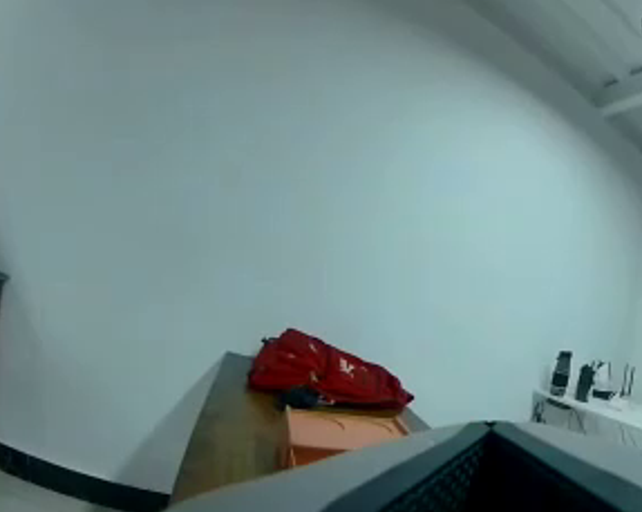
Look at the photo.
**The spot at pixel (392, 16) or the spot at pixel (631, 340): which one is nearer the camera?**
spot at pixel (392, 16)

**Roughly how far is the spot at pixel (531, 34) from the spot at pixel (392, 16) in the actual scene? (in feet) Just the number.**
3.4

**Give the depth of the spot at pixel (430, 318) relative to the camera. (in feet) Just the number.**
4.8

**is the spot at pixel (614, 401) closer than 2 ft to the camera
(yes/no)**
no

**Distance of the spot at pixel (347, 329) from the lens? (in feet) Just the number.**
4.6

**What's the depth of the spot at pixel (533, 271) in this frame? (in feet) Just the number.**
5.2

